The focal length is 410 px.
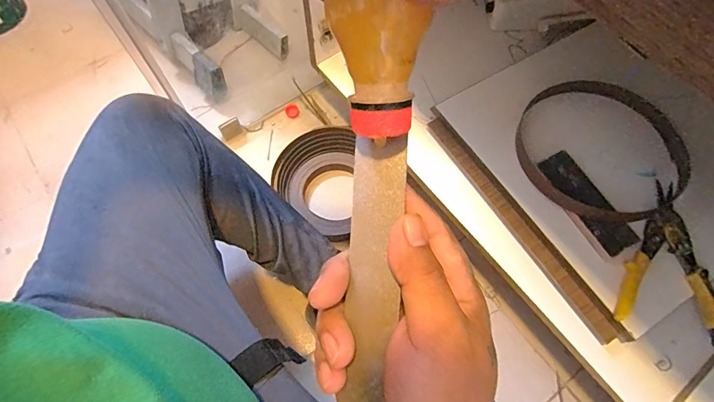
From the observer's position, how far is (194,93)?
1.002m

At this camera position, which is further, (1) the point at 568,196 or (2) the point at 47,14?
(2) the point at 47,14

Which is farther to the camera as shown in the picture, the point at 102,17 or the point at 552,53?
the point at 102,17

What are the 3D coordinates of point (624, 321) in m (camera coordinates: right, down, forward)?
(0.372, 0.168, 0.573)

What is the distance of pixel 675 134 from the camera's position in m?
0.686

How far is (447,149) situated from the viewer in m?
0.718

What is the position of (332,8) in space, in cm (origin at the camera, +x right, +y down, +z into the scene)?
(-1.1, -8.2, 17.4)

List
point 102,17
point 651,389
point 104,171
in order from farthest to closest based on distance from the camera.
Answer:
point 102,17
point 651,389
point 104,171

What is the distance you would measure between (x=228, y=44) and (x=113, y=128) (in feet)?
2.153

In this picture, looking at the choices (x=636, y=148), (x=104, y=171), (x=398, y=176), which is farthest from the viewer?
(x=636, y=148)

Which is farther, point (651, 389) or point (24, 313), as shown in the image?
point (651, 389)

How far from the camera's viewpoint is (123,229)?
46.0 cm

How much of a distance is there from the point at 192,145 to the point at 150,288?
20.2 centimetres

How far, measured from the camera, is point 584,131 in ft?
2.273

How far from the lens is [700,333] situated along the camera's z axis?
22.75 inches

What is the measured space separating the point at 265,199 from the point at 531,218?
1.356 feet

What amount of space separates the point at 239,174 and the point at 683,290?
654mm

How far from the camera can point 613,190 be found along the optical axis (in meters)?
0.628

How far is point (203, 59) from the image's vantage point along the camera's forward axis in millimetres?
887

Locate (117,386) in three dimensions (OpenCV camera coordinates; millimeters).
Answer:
(-148, 115, 255)

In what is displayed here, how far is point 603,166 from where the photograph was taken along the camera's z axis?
65.5cm

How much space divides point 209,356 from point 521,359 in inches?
23.11

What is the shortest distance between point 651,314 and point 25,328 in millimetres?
701
